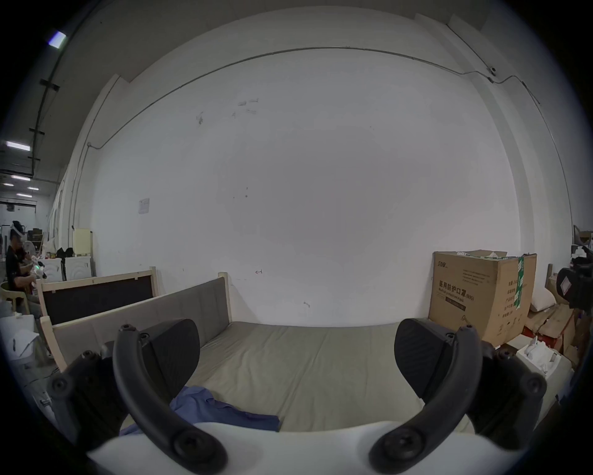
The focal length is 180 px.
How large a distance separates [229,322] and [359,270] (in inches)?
40.28

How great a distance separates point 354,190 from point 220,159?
1084 millimetres

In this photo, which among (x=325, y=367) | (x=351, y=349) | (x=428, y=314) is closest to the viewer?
(x=325, y=367)

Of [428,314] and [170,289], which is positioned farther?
[170,289]

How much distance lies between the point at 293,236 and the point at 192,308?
0.772m

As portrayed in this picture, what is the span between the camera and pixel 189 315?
2.527 feet

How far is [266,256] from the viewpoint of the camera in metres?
1.203

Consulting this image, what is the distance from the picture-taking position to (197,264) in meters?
1.289

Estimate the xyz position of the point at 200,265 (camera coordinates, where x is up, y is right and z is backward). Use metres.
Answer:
(-0.224, -0.781, -1.285)

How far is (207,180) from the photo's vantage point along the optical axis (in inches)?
50.79

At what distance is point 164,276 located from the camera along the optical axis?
4.443 feet

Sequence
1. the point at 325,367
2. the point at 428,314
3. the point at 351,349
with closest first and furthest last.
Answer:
the point at 325,367, the point at 351,349, the point at 428,314

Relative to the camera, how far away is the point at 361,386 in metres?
0.519

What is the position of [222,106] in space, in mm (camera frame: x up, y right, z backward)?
(1277, -721, -1301)

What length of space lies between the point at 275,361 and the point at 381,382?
1.681 feet

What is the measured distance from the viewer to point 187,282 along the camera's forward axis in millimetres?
1306

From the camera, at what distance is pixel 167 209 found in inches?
53.44

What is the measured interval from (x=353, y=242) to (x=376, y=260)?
8.11 inches

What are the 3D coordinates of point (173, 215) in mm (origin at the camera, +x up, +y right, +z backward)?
(205, -1117, -1341)

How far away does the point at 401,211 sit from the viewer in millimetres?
1067

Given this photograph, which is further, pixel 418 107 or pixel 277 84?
pixel 277 84

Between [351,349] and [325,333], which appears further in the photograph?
[325,333]

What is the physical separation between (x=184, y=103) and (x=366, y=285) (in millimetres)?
2677
